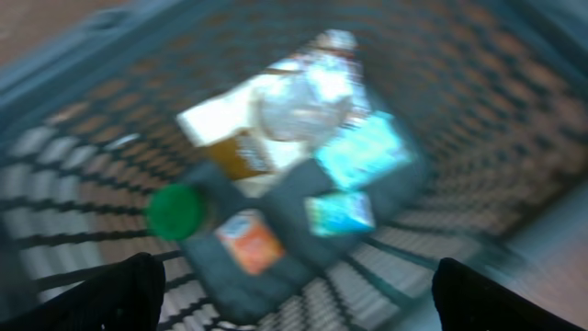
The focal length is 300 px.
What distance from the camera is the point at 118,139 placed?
301 millimetres

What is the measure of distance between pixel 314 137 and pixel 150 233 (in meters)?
0.238

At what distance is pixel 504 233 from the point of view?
7.61 inches

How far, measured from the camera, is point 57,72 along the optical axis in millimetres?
212

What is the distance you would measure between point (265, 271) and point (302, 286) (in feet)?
0.172

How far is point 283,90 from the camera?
36.2 centimetres

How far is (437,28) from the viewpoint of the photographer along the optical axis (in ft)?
0.892

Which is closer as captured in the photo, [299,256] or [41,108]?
[41,108]

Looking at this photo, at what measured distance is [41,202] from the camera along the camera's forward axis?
24.8 cm

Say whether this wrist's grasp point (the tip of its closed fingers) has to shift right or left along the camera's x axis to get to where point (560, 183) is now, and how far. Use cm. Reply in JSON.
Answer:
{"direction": "right", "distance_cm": 17.8}

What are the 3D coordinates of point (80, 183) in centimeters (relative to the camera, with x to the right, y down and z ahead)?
(-21.1, 1.7, 29.0)

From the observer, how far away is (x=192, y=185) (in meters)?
0.431

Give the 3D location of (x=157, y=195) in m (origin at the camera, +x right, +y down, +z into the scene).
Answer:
(-0.162, 0.034, 0.348)

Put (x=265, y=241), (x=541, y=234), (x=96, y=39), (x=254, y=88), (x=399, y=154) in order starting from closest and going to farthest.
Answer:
1. (x=541, y=234)
2. (x=96, y=39)
3. (x=254, y=88)
4. (x=265, y=241)
5. (x=399, y=154)

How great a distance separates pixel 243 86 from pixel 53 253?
0.235 metres

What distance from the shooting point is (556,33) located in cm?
19.4

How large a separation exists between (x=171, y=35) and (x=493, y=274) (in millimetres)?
286

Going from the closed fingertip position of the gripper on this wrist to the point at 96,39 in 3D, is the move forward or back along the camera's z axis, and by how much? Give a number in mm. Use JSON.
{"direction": "forward", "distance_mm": 117}

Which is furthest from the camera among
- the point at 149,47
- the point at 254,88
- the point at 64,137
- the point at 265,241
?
the point at 265,241

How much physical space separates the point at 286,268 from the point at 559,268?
383 millimetres

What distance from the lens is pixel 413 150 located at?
0.425m

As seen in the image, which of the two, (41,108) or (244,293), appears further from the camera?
(244,293)

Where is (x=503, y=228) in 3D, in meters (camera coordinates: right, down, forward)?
(0.142, 0.042, 0.202)

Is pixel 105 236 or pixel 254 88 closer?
pixel 105 236

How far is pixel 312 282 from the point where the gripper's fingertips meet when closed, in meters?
0.319

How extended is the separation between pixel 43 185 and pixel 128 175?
97 mm

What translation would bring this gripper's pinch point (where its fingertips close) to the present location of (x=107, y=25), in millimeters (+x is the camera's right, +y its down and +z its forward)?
(-134, -135, 116)
